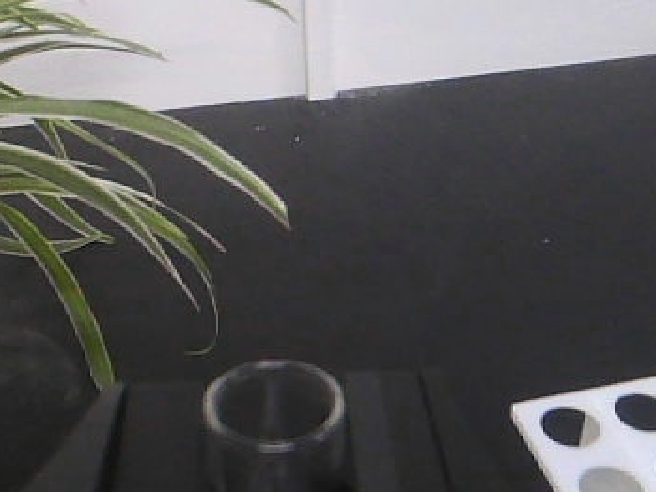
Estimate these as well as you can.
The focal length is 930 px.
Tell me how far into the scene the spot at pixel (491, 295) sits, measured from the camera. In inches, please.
24.4 in.
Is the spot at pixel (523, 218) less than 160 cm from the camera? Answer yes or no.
Yes.
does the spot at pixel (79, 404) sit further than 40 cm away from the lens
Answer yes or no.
Yes.
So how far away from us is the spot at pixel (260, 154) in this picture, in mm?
780 mm.
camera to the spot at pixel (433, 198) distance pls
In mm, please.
721 mm.
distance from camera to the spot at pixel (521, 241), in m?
0.671 m.
